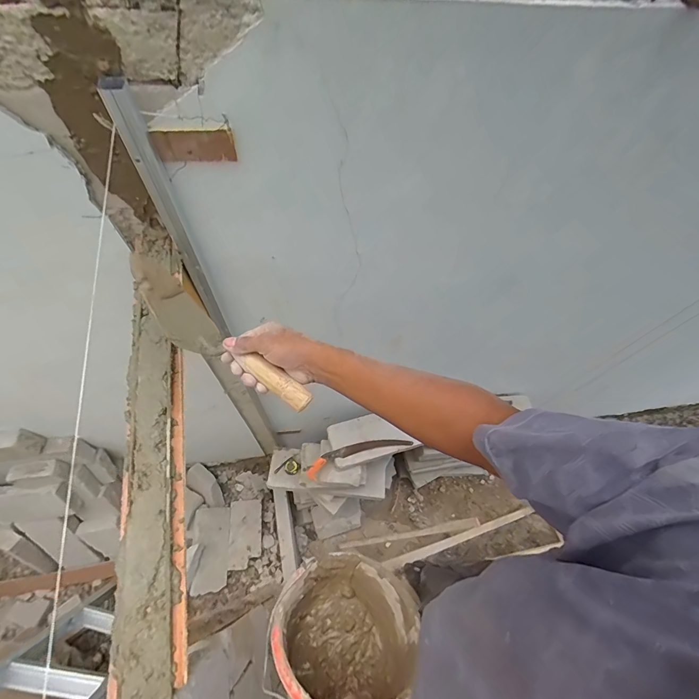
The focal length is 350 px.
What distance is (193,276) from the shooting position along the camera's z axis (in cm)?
75.2

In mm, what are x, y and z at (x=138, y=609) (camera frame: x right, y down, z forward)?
(-249, 306, 414)

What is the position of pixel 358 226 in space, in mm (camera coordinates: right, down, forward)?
(19, -266, 757)

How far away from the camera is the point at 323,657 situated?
24.29 inches

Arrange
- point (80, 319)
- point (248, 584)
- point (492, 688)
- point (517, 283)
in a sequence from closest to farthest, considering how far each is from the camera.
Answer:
1. point (492, 688)
2. point (517, 283)
3. point (80, 319)
4. point (248, 584)

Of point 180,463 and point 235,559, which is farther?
point 235,559

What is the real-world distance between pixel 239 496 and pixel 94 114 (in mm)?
2340

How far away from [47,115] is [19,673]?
1.834m

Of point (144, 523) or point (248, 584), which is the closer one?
point (144, 523)

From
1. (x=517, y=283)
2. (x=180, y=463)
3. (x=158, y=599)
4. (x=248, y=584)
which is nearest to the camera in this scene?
(x=158, y=599)

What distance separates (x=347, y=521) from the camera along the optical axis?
232.2 cm

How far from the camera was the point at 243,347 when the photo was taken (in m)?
0.449

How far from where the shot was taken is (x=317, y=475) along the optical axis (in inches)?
62.80

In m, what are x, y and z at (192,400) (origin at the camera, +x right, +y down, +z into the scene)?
(-1.011, 0.329, 2.255)

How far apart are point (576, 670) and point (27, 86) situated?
2.711ft

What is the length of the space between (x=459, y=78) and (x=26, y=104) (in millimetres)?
614

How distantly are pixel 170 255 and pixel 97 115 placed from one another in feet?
0.757

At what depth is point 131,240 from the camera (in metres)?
0.704

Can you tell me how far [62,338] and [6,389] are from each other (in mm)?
271

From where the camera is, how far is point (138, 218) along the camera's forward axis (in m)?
0.672

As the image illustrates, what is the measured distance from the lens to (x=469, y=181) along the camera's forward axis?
2.198 feet

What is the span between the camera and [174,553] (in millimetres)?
445

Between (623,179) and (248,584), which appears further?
(248,584)
